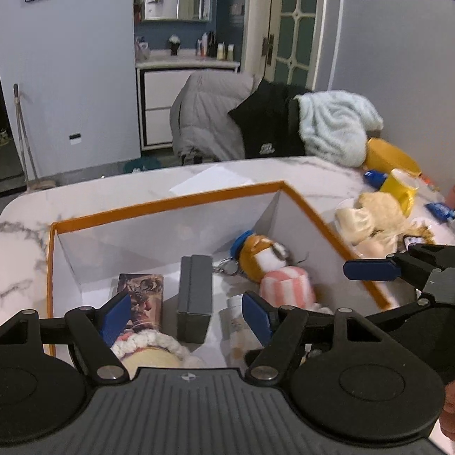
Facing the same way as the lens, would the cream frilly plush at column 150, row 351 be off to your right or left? left
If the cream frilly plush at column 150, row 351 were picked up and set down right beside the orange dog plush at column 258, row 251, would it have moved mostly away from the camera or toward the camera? away from the camera
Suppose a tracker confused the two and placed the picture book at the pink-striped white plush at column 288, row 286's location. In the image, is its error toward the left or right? right
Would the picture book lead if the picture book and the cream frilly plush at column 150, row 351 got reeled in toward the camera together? no
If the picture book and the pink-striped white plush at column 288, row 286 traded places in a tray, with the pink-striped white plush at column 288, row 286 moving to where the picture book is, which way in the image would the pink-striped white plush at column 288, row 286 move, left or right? left
